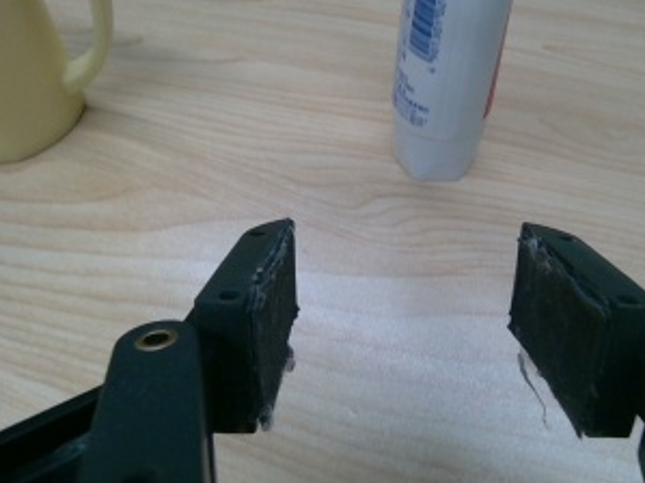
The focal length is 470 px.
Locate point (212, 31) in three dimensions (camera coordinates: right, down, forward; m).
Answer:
(-0.063, -0.122, 0.277)

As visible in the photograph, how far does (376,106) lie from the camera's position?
22.6 centimetres

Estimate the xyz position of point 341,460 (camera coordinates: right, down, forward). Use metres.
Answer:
(0.006, 0.065, 0.137)

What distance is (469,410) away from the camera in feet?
0.464

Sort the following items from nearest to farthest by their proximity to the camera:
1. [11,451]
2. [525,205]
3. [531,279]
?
1. [11,451]
2. [531,279]
3. [525,205]

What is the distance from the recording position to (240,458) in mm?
141

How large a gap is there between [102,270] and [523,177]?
172 millimetres

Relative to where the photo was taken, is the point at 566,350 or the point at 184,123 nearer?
the point at 566,350

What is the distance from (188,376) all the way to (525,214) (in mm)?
157

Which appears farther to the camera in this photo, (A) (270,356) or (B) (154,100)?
(B) (154,100)

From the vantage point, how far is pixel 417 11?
14.3cm

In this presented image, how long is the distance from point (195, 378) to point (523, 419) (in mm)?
114

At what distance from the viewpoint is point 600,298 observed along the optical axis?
7.3cm

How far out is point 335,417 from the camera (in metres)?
0.144

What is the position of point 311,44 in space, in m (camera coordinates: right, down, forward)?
(-0.005, -0.110, 0.263)

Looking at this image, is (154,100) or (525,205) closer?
(525,205)

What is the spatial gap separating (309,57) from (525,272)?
0.642ft

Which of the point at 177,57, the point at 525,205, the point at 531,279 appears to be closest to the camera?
the point at 531,279

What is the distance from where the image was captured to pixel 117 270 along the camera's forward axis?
18.4 cm

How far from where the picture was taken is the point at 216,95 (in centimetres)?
24.1

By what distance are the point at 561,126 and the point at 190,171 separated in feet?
0.560

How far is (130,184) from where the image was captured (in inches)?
8.23

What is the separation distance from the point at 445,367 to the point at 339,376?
35 mm
